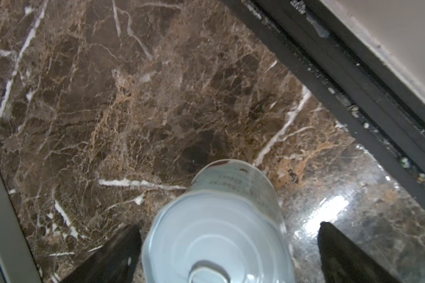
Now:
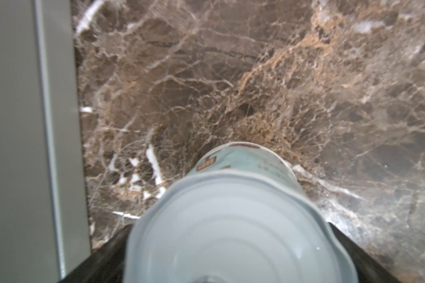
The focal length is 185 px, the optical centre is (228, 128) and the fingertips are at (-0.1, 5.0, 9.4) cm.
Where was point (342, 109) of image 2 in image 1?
[154, 134]
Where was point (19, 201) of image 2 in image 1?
out of view
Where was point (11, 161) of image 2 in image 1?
out of view
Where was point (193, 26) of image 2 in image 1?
[53, 115]
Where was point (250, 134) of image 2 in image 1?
[109, 171]
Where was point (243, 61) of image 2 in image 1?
[88, 125]
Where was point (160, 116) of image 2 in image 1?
[54, 179]
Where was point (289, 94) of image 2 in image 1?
[121, 136]
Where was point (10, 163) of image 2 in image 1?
out of view
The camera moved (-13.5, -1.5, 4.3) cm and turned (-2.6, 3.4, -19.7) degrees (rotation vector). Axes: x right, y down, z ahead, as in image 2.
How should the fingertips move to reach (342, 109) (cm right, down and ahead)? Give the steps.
Same point in image 1: (154, 134)
Lens distortion: small
Without the rotation = (154, 134) rotated by (2.6, -3.4, 19.7) degrees = (145, 98)
Parallax in x = 145 - 342 = -197 px
Pixels from centre = 145 - 228 = -83 px
Depth = (focal length · move right - pixels from centre · move ahead) / parallax = (185 · (-13.5) - (-83) · 4.3) / (-197) = (-2497.5 - (-356.9)) / (-197) = -2140.6 / (-197) = 10.9 cm
Right of the camera = (x - centre x) · depth / focal length = (342 - 228) · 10.9 / 185 = 6.7 cm
Down from the camera = (y - centre y) · depth / focal length = (109 - 128) · 10.9 / 185 = -1.1 cm
Offset = (right, down, depth) - fingertips = (6.7, -1.1, 10.9) - (-0.1, 5.0, 9.4) = (6.8, -6.1, 1.5) cm
Between the fingers? no
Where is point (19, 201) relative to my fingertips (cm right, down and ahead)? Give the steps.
Same point in image 1: out of view, so can't triangulate
Depth ≈ 9.8 cm
Right of the camera ≈ -11.2 cm
Down from the camera ≈ 3.6 cm
Offset = (right, down, depth) - fingertips = (-11.2, 3.6, 9.8) - (-0.1, 5.0, 9.4) = (-11.1, -1.4, 0.4) cm
Between the fingers? no
